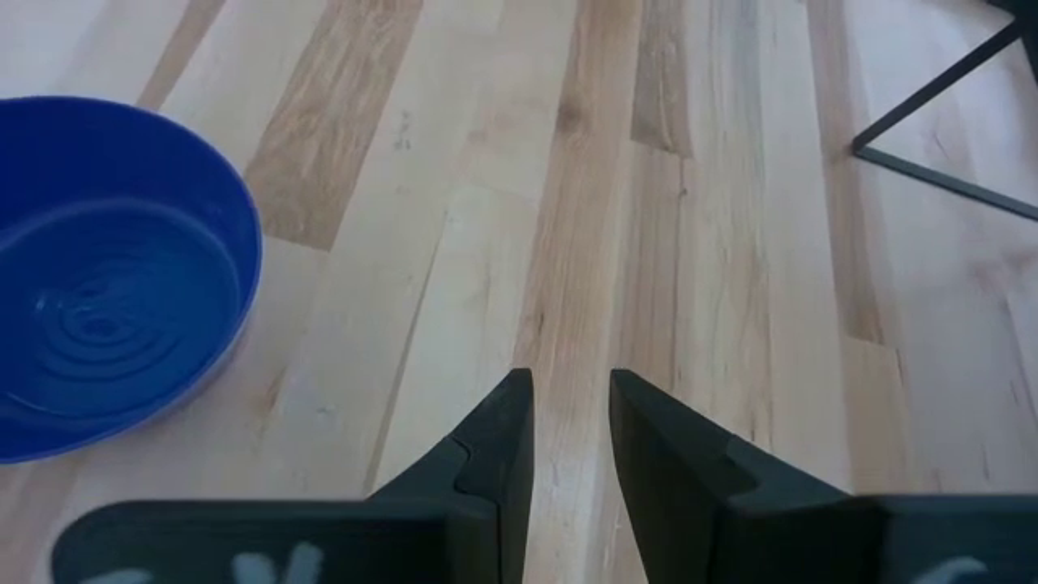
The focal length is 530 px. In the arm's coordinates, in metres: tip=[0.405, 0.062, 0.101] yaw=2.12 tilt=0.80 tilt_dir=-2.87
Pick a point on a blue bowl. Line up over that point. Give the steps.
Blue bowl: pixel (132, 240)
Spot straight below the gripper: (471, 448)
Offset right in the image ≈ -0.137 m
Offset up in the image ≈ 0.072 m
Image right, in the arm's axes = (cos(yaw), sin(yaw)) = (cos(2.12), sin(2.12)) = (-0.522, 0.853)
Image up, in the arm's axes = (-sin(yaw), cos(yaw)) = (-0.853, -0.522)
Move = offset right · image right + offset up · image up = -0.137 · (-0.522, 0.853) + 0.072 · (-0.853, -0.522) = (0.010, -0.154) m
Goal = tip + move = (0.405, 0.062) + (0.010, -0.154) = (0.415, -0.092) m
Distance to move = √(0.010² + (-0.154)²) = 0.154 m
Lined up before the move (within 0.02 m)? 0.154 ≥ 0.02, so no
